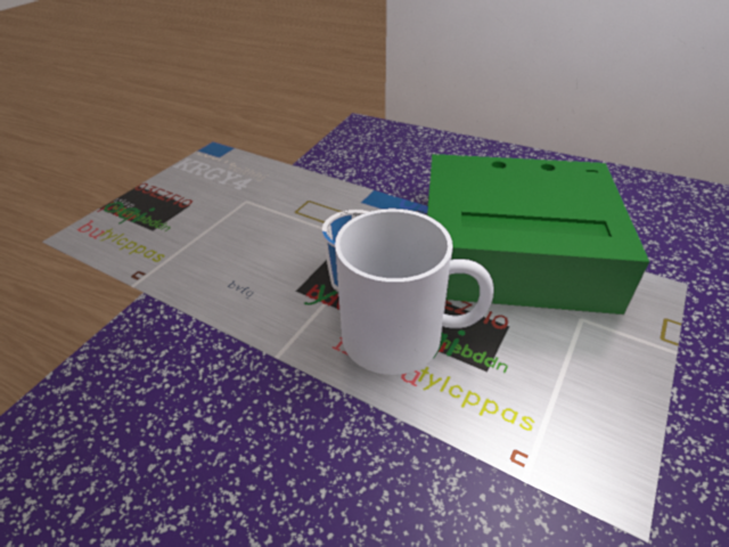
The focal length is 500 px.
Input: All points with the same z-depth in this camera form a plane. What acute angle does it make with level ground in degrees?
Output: ~48°
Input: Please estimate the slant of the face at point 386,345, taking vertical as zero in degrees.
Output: ~0°
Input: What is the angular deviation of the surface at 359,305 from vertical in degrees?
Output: ~0°
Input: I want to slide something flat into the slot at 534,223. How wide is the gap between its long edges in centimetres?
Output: ~2.4 centimeters
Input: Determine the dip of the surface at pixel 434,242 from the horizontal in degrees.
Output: ~90°
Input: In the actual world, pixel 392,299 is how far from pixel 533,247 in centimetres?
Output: ~15.4 centimeters
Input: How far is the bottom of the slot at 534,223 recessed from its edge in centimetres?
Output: ~0.5 centimeters
